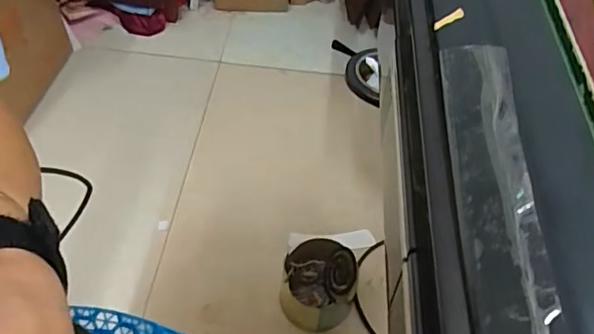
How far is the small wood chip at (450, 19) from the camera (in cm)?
29.1
